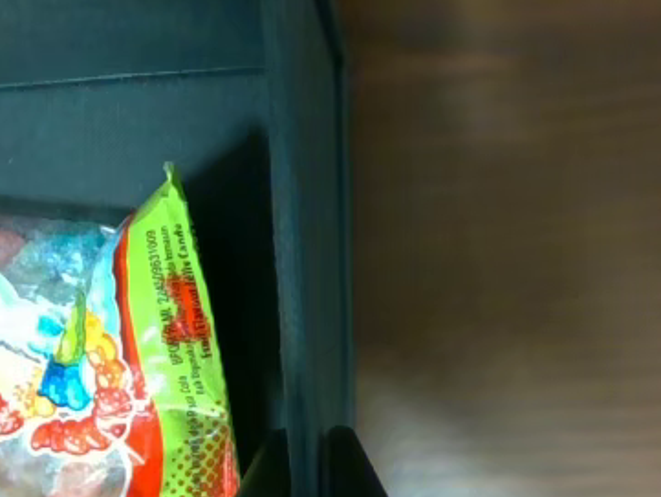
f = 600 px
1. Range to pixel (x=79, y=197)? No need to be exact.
153 mm
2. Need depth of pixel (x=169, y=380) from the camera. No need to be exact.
119 mm
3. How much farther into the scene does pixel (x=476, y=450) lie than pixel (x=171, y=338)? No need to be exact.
25 mm
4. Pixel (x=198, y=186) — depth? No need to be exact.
149 mm
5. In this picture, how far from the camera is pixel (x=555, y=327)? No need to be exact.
145 mm
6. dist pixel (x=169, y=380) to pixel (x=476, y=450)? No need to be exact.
76 mm
